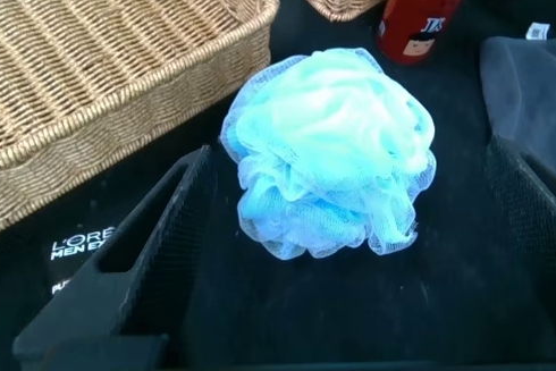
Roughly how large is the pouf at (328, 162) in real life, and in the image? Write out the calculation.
Real size ≈ 12.9 cm
Opposite edges: (323, 51), (333, 251)
Apparent size = sqrt((333 - 323)^2 + (251 - 51)^2) = 200 px
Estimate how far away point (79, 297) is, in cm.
6.8
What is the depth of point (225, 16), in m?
0.336
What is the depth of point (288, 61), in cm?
24.4
